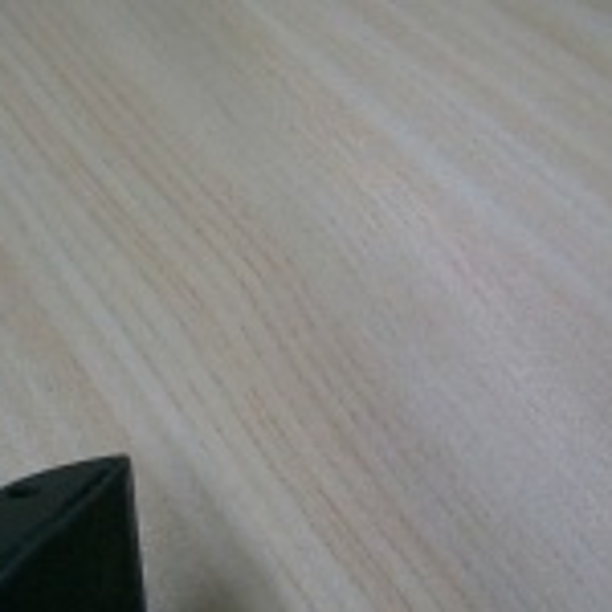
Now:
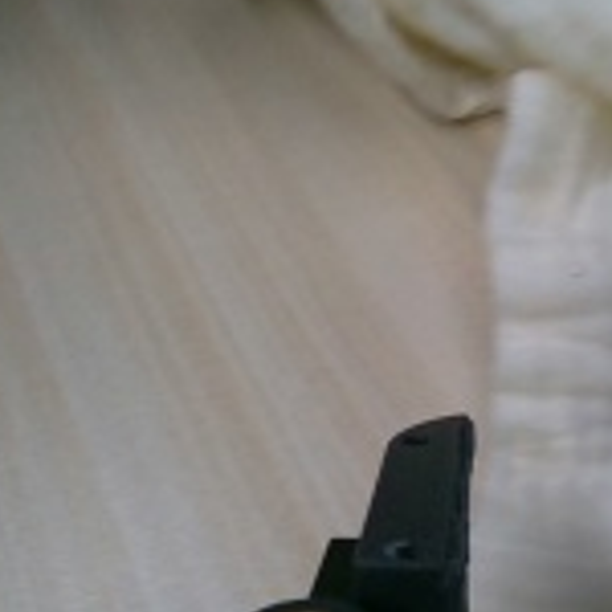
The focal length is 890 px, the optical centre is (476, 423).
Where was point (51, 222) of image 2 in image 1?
out of view
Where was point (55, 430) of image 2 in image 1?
out of view
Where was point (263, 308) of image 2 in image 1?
out of view
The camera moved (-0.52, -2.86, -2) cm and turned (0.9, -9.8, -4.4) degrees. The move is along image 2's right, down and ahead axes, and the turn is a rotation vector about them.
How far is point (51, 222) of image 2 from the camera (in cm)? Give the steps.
In image 1: out of view, so can't triangulate
Depth by eye: about 18.4 cm
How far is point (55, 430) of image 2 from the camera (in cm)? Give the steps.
In image 1: out of view, so can't triangulate
Depth by eye: about 15.8 cm
